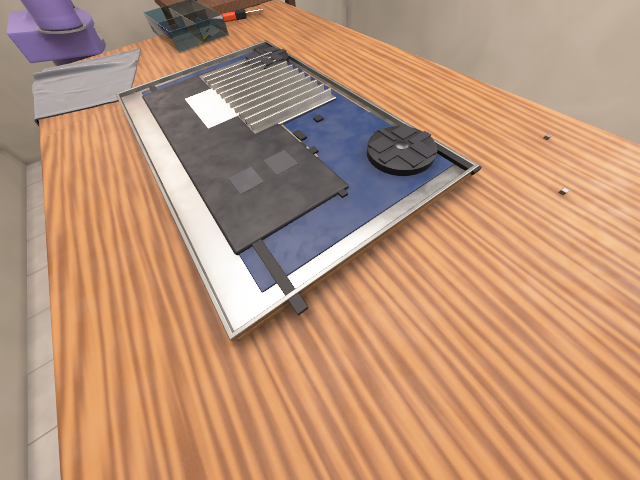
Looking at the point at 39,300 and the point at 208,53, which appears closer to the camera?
the point at 208,53

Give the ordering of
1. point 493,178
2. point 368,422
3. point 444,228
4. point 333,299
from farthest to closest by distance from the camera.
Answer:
point 493,178 > point 444,228 > point 333,299 > point 368,422

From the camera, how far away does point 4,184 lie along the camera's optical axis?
156.9cm

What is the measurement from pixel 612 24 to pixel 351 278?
2.10 meters

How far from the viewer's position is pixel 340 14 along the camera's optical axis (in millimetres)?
2498

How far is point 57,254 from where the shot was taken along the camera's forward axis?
44.2 cm

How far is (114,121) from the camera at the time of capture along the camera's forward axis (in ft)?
2.23

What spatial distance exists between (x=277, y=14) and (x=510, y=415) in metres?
1.52

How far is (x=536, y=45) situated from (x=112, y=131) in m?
2.35

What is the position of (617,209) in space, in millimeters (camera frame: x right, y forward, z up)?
(520, 406, 53)

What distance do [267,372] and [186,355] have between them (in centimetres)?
12.2

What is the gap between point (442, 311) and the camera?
0.34 meters

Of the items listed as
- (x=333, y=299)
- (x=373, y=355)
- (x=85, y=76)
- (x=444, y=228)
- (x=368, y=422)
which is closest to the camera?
(x=368, y=422)

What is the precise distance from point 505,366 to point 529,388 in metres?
0.03

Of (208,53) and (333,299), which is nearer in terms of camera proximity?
(333,299)

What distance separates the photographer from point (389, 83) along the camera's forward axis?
679 mm

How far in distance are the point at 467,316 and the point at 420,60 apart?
798 mm

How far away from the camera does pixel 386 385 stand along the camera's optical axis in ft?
0.97

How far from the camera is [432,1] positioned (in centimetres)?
182.9

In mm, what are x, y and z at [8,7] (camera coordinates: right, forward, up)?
(-1856, 1386, 1385)

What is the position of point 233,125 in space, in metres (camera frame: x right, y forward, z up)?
(-0.209, 0.563, 0.277)

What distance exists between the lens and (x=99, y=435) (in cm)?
29.1

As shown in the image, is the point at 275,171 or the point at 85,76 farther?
the point at 85,76
